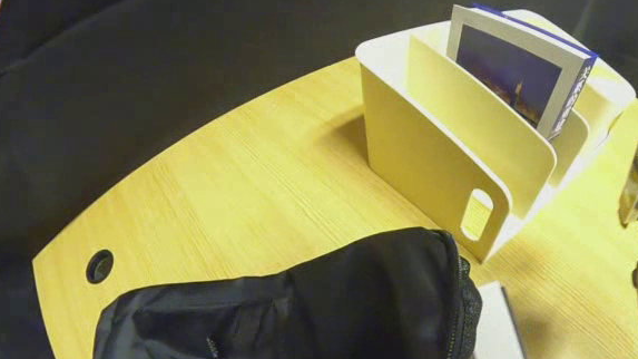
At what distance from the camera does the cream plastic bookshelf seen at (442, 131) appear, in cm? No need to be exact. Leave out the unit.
30
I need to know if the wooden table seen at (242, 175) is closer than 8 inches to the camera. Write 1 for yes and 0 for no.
0
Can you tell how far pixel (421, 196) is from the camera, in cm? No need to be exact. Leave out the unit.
39
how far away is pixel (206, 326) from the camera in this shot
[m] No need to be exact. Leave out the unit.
0.31
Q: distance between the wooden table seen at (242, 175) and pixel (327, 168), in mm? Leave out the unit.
120
